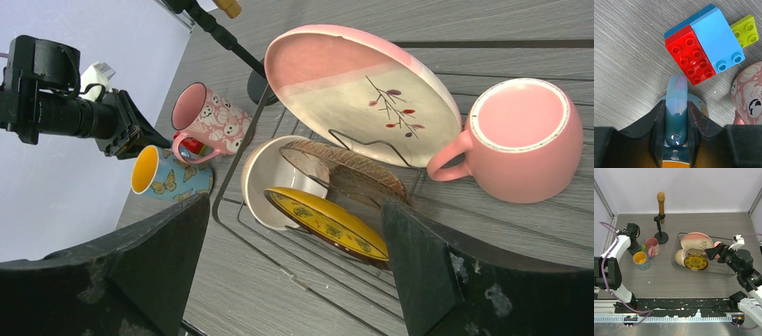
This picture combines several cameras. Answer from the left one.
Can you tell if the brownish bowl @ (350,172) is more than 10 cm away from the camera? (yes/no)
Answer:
yes
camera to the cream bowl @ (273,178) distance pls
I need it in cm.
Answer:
38.6 cm
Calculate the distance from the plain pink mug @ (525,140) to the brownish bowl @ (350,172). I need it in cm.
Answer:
12.6 cm
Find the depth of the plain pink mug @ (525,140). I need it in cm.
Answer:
20.2 cm
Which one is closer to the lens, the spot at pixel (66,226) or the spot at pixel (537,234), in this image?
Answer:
the spot at pixel (537,234)
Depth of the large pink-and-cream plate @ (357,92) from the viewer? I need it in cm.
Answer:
28.4 cm
